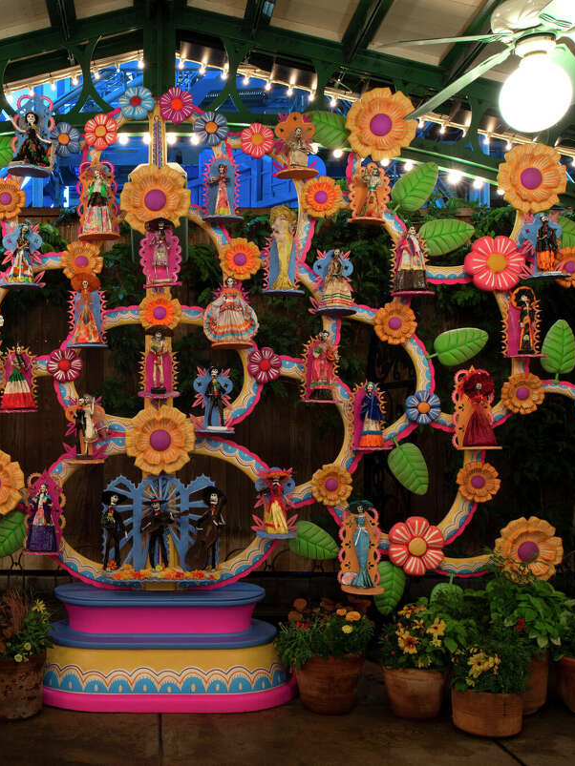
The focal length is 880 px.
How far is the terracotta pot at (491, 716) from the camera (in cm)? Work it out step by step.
Edge pixels: (451, 712), (522, 717)
Physical size ≈ 38.8 cm
Apparent size = √((522 − 451)² + (717 − 712)²) = 71 px
Depth = focal length × physical size ÷ apparent size = 880 × 38.8 ÷ 71 = 480.9 cm
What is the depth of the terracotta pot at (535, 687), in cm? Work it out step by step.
Edge pixels: (538, 655), (533, 714)
Physical size ≈ 34.5 cm
Apparent size = √((538 − 533)² + (714 − 655)²) = 59 px
Depth = focal length × physical size ÷ apparent size = 880 × 34.5 ÷ 59 = 514.6 cm
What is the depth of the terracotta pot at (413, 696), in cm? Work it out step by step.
Edge pixels: (385, 685), (444, 685)
Physical size ≈ 33.8 cm
Apparent size = 444 − 385 = 59 px
Depth = focal length × physical size ÷ apparent size = 880 × 33.8 ÷ 59 = 504.1 cm
